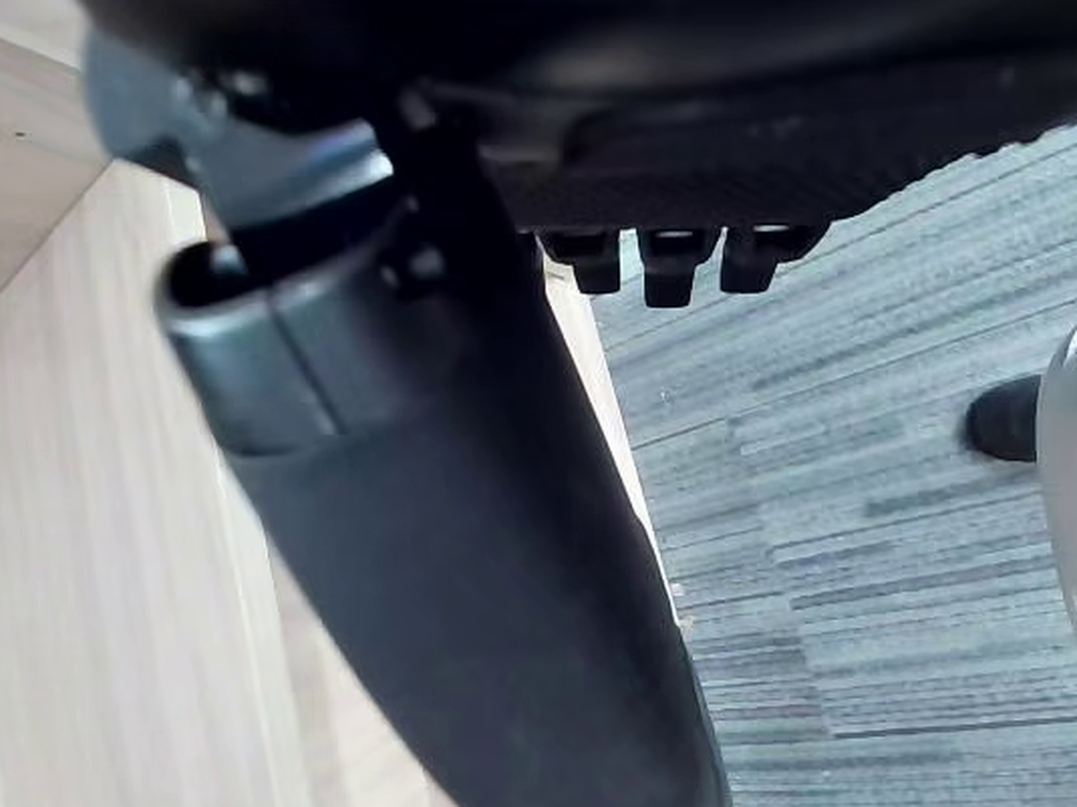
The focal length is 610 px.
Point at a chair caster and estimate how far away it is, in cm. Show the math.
Position in the image: (999, 431)
Opposite edges: (999, 459), (1003, 382)
Apparent span = √((1003 − 999)² + (459 − 382)²) = 77 px
Physical span ≈ 6.4 cm
Distance = focal length × physical span ÷ apparent span = 610 × 6.4 ÷ 77 = 50.7 cm
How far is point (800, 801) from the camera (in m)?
0.59
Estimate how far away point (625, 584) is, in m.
0.07
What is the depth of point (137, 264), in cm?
32.8
